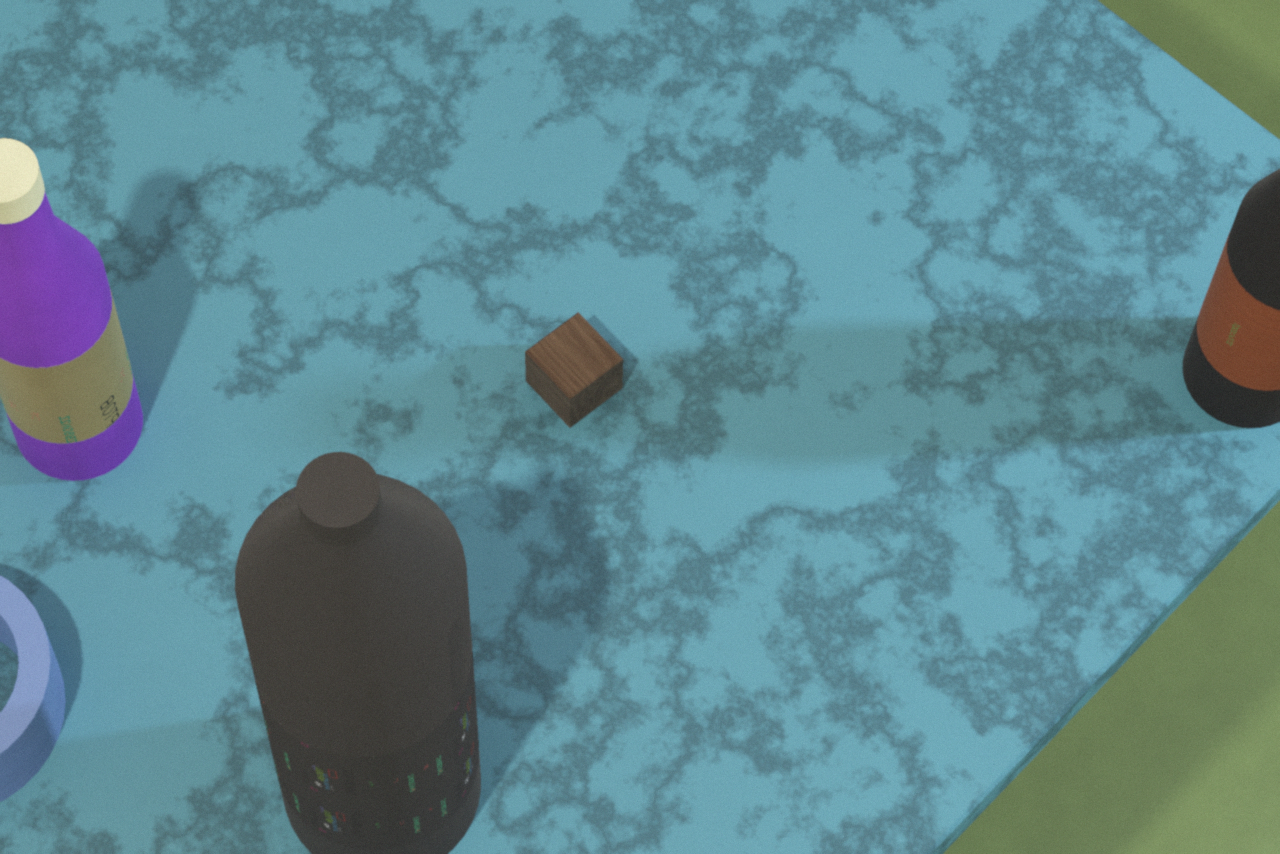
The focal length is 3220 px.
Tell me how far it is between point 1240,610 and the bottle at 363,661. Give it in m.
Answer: About 1.2m apart.
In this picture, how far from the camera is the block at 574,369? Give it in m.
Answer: Around 1.5m.
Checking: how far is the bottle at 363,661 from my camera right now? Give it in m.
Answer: Depth: 1.2m.
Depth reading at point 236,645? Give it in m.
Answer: I'd estimate 1.5m.
